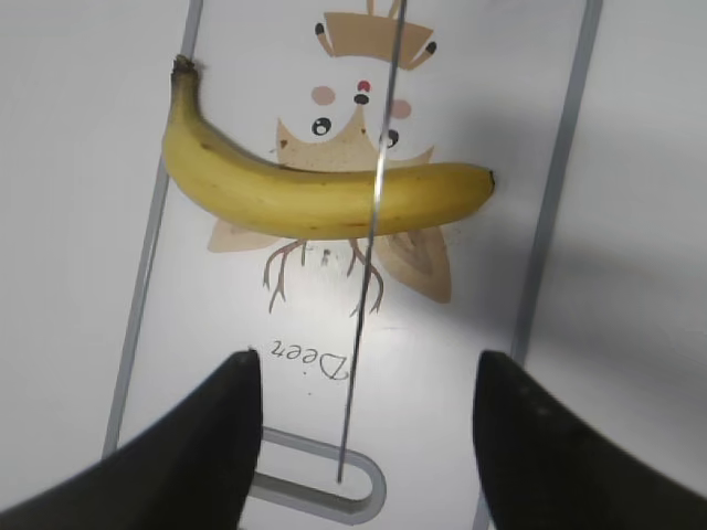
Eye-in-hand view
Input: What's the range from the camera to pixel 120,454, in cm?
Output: 7.9 cm.
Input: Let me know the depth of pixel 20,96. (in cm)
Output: 35.4 cm.
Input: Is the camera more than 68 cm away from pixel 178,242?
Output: No.
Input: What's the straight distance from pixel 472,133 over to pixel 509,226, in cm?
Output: 5.6 cm.
